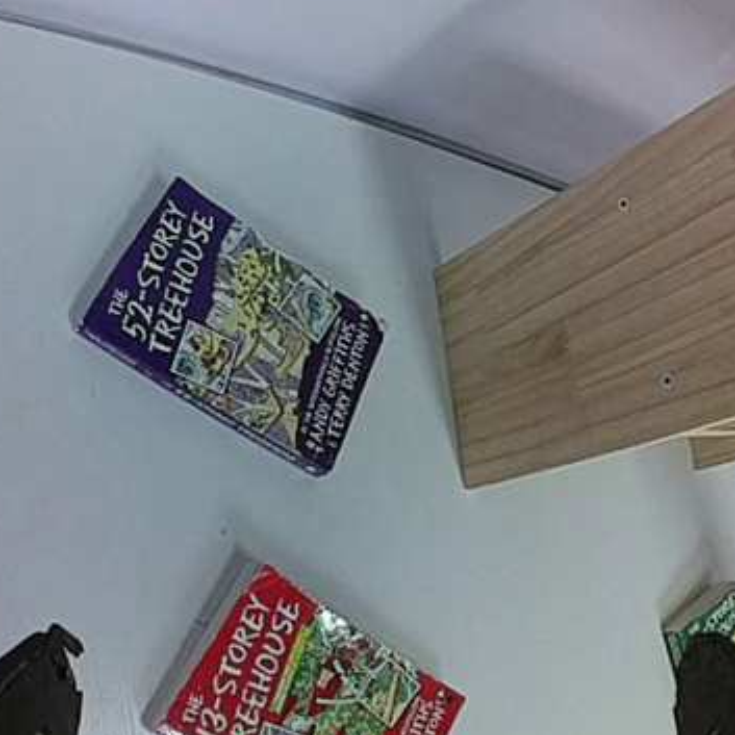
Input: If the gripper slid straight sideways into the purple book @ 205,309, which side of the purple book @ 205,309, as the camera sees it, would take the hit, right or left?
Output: right
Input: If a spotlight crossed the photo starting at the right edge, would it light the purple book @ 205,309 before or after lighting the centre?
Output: after
